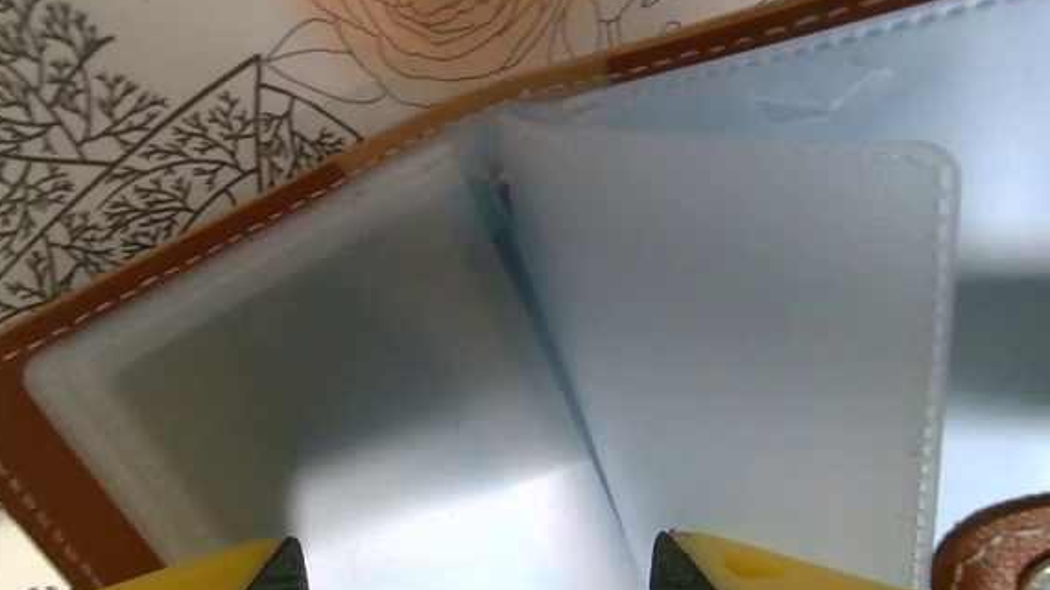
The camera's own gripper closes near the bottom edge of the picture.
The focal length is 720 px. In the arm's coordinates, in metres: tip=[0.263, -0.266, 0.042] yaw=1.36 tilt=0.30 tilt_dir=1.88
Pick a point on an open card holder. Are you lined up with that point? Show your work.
Open card holder: at (4, 437)
Spot straight below the gripper: (457, 517)
Gap right in the picture ≈ -0.056 m
Gap up in the picture ≈ 0.021 m
Picture right, in the arm's axes = (cos(yaw), sin(yaw)) = (cos(1.36), sin(1.36)) = (0.209, 0.978)
Picture up, in the arm's axes = (-sin(yaw), cos(yaw)) = (-0.978, 0.209)
Move = gap right × picture right + gap up × picture up = -0.056 × (0.209, 0.978) + 0.021 × (-0.978, 0.209) = (-0.032, -0.050) m
New position = tip + move = (0.263, -0.266) + (-0.032, -0.050) = (0.231, -0.316) m
Distance to move = √((-0.032)² + (-0.050)²) = 0.059 m
Lined up (within 0.02 m)? 0.059 ≥ 0.02, so no
